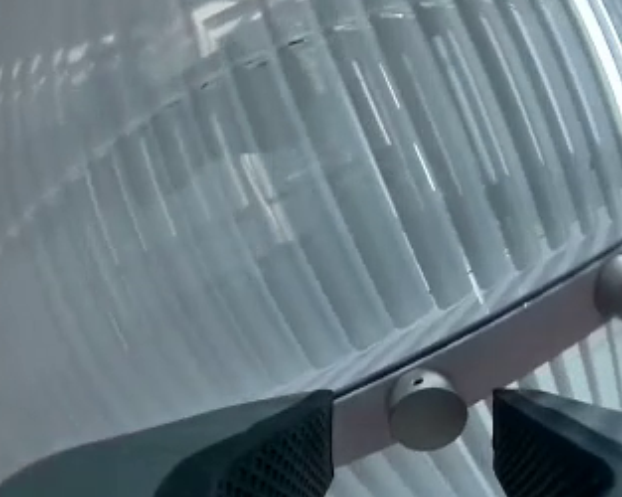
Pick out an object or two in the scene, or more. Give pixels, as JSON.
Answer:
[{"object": "glass", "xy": [378, 100]}]

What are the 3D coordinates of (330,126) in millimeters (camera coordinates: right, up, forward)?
(6, 50, 121)

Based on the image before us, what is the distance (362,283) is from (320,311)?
0.022 m

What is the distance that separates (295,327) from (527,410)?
0.324 ft

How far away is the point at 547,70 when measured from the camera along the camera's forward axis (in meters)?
0.102

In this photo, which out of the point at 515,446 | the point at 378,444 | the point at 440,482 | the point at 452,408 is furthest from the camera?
the point at 440,482

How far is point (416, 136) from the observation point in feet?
0.381

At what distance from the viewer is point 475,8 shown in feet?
0.341

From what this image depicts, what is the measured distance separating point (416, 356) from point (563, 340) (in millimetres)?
66

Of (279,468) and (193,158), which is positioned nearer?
(279,468)

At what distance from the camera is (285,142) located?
0.411 ft

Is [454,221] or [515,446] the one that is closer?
[515,446]

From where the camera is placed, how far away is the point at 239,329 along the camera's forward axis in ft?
0.455

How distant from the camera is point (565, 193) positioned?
109 millimetres

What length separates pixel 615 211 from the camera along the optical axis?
0.340 feet

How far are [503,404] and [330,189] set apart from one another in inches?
3.97

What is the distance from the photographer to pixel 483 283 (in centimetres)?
12.1

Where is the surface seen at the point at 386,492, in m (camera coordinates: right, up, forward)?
(0.036, -0.155, 0.157)
